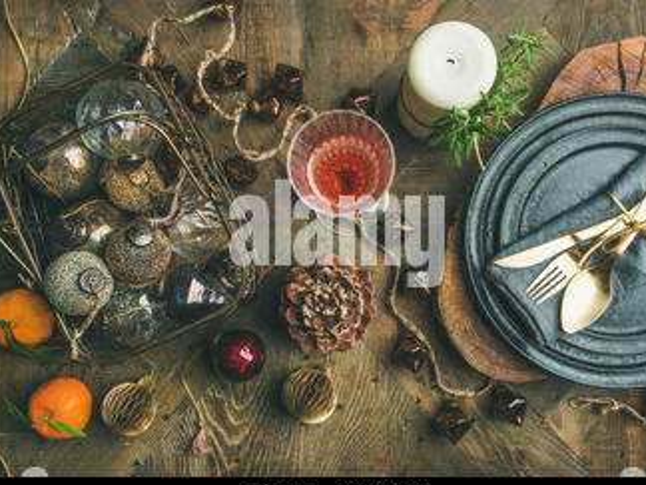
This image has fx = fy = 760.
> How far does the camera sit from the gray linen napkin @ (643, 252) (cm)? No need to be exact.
About 68 centimeters.
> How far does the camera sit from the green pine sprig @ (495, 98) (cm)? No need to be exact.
About 66 centimeters.
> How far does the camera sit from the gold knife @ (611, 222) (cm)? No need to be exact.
About 68 centimeters.
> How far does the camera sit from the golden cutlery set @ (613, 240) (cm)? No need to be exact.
About 69 centimeters.
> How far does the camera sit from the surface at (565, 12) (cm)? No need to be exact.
About 74 centimeters.
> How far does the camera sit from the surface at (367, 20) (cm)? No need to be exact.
About 74 centimeters.
